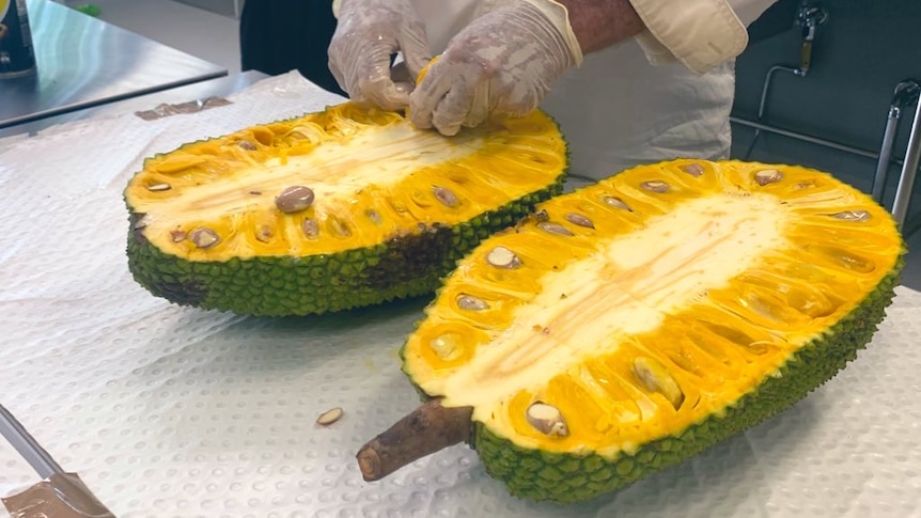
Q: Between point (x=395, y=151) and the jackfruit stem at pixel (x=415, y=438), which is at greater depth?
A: point (x=395, y=151)
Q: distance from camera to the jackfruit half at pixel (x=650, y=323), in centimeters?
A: 96.3 cm
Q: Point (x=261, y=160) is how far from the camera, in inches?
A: 46.6 in
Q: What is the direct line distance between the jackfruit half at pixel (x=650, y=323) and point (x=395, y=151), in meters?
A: 0.340 m
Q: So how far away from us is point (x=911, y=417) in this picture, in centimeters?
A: 103.3 cm
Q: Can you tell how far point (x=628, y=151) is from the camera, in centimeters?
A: 143.4 cm
